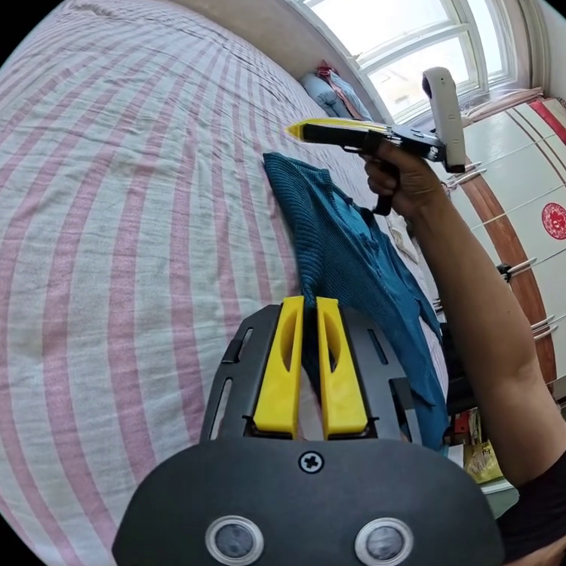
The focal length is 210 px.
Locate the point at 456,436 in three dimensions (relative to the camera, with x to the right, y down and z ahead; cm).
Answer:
(211.3, 187.6, 158.5)

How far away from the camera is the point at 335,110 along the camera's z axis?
1.353m

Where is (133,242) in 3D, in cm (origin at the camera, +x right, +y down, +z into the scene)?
(-11.9, -3.3, 14.5)

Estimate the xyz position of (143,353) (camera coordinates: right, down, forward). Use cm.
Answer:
(-9.4, 4.4, 11.9)

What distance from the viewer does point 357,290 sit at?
0.368 meters

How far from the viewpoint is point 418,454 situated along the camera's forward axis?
0.128 feet

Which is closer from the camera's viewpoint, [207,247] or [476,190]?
[207,247]

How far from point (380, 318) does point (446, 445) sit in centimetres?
286.2

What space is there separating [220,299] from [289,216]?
0.185 m

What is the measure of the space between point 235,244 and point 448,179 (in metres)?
2.814

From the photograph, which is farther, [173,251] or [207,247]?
[207,247]

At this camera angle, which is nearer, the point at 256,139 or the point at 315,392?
the point at 315,392

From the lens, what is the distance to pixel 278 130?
46.8cm

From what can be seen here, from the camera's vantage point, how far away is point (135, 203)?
15.9 cm

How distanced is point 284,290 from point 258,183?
0.182 meters

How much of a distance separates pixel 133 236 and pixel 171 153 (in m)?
0.129

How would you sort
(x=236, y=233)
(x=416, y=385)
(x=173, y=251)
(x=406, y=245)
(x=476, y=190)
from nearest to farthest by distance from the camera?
(x=173, y=251) → (x=236, y=233) → (x=416, y=385) → (x=406, y=245) → (x=476, y=190)

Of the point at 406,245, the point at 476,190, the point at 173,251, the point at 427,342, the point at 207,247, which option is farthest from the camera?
the point at 476,190

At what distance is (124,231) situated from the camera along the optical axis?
0.143 meters

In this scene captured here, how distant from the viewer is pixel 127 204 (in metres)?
0.152

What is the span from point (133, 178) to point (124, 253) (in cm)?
8.6

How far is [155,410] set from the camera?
0.355 feet

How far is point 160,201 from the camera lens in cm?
17.9
